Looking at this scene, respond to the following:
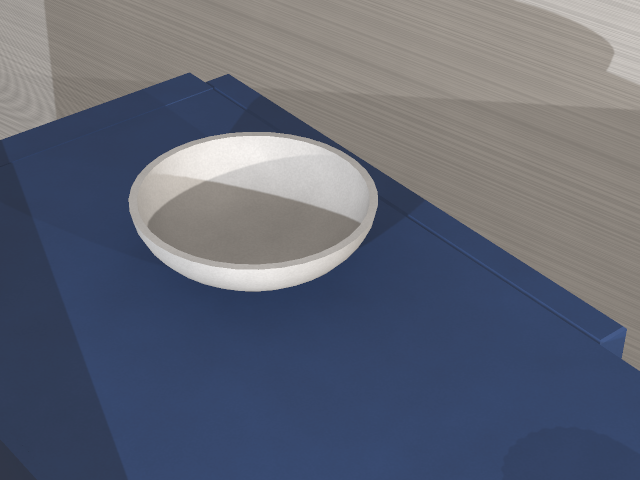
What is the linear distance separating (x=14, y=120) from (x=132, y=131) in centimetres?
63.2

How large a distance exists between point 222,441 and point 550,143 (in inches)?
17.54

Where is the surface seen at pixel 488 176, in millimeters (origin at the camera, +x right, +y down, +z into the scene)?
(105, -40, 871)

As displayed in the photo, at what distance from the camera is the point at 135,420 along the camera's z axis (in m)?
0.440

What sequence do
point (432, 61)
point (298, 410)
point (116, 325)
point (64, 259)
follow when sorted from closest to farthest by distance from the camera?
point (298, 410), point (116, 325), point (64, 259), point (432, 61)

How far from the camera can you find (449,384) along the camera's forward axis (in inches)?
17.96

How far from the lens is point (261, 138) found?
1.757ft

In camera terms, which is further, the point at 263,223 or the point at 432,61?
the point at 432,61

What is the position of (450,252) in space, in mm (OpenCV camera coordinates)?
(48, 5, 517)

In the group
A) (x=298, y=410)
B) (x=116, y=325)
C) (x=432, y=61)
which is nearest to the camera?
(x=298, y=410)

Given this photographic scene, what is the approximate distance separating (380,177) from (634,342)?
35.3 cm

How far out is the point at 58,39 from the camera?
1094 mm

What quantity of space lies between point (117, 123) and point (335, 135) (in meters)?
0.367

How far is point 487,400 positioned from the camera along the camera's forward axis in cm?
45.0

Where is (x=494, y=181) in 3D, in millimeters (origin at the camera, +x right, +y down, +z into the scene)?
(109, -37, 870)

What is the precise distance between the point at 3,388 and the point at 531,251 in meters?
0.488

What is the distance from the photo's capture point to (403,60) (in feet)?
2.864

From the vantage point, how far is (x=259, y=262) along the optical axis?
0.503 m

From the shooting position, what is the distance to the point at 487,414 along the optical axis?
44.5 cm

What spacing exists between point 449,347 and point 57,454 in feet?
0.444

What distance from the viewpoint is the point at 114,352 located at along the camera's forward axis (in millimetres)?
467

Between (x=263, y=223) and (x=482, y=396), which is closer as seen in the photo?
(x=482, y=396)

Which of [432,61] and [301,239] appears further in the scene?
[432,61]
